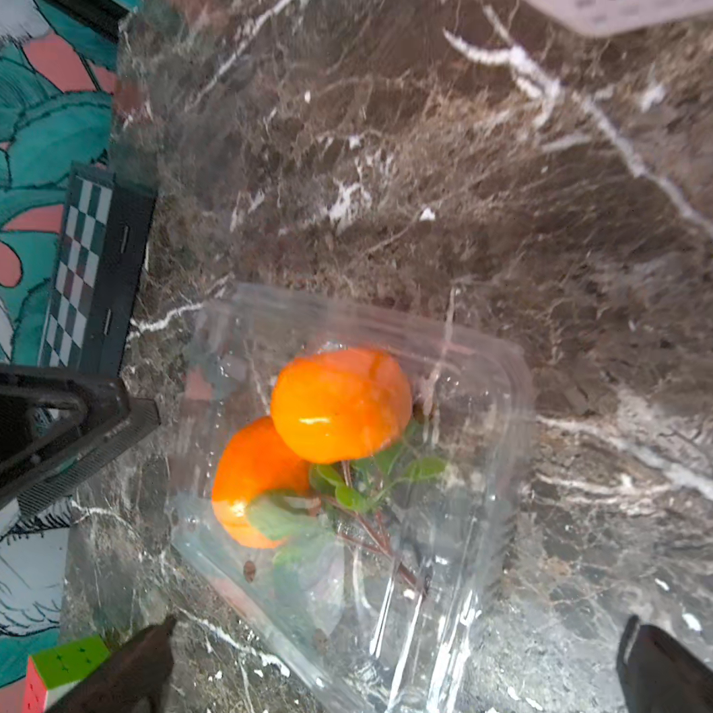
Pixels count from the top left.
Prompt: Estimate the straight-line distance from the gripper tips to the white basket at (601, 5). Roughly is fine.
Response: Approx. 0.19 m.

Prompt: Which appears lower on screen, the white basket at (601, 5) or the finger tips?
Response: The finger tips.

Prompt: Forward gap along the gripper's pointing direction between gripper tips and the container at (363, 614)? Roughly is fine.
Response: Approx. 0.10 m.

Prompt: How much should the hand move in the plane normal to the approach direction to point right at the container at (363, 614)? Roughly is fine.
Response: Left 0.02 m, down 0.12 m.

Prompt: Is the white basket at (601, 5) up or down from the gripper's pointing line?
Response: Up.

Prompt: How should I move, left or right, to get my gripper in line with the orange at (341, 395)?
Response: Left.

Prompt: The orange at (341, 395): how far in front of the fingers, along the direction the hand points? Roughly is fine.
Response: Approx. 0.10 m.

